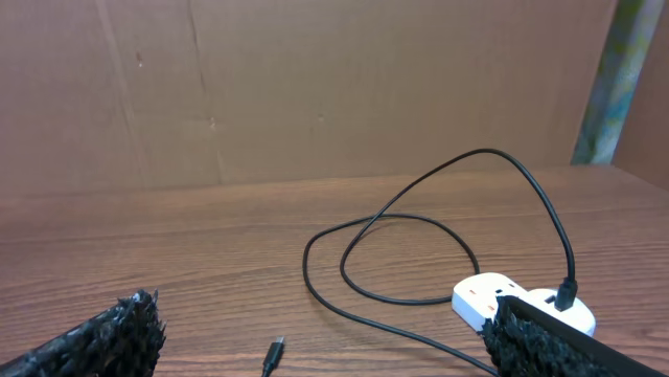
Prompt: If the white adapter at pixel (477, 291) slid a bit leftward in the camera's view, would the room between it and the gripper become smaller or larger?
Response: smaller

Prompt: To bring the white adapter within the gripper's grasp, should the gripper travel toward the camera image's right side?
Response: yes

